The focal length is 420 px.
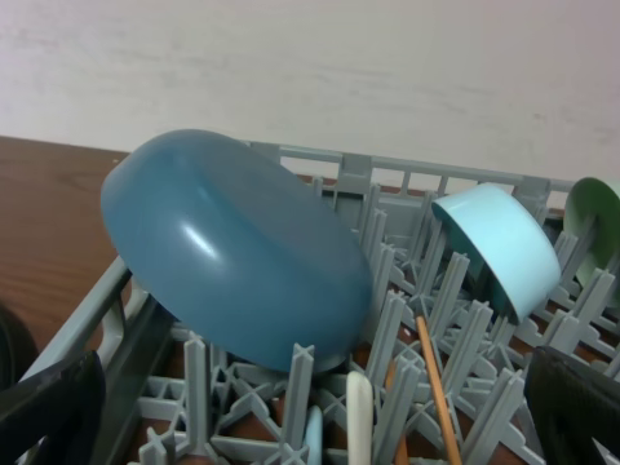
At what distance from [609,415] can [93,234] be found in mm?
454

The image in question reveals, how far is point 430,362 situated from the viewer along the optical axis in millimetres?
302

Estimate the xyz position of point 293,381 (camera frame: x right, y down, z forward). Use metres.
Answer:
(-0.008, 0.075, 0.210)

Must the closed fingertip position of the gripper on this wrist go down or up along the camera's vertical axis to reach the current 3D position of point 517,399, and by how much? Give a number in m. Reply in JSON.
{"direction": "down", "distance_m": 0.048}

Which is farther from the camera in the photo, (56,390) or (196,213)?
(196,213)

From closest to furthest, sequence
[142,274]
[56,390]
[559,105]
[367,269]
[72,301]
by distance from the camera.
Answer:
[56,390] < [142,274] < [367,269] < [72,301] < [559,105]

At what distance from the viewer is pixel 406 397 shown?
0.692ft

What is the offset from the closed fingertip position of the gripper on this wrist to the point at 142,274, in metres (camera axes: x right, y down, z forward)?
(-0.082, -0.014, 0.109)

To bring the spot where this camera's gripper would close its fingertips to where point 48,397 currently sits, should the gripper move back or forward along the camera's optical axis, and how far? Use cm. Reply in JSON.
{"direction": "back", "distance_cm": 1.9}

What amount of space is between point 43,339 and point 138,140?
0.357 meters

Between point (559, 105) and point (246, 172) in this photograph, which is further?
point (559, 105)

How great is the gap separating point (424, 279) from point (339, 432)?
6.44 inches

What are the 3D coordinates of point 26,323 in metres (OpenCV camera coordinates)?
(-0.218, 0.070, 0.322)

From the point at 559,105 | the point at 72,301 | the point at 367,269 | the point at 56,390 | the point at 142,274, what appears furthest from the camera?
the point at 559,105

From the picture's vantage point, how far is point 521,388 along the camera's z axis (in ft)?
0.663

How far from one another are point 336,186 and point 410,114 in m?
0.199

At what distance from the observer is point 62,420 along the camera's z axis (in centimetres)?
8.0

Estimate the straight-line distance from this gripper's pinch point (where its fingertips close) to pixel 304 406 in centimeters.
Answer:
13.9

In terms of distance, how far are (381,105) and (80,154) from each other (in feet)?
1.391

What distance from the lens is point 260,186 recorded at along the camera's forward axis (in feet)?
0.882

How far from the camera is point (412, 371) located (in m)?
0.202

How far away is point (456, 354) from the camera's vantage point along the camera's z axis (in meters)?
0.273

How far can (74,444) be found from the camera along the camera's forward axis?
0.278 feet

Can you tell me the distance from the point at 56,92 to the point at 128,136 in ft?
0.359

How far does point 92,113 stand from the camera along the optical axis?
58.2cm

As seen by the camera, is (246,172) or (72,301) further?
(72,301)

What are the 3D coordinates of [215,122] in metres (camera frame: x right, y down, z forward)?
(-0.129, -0.150, 0.571)
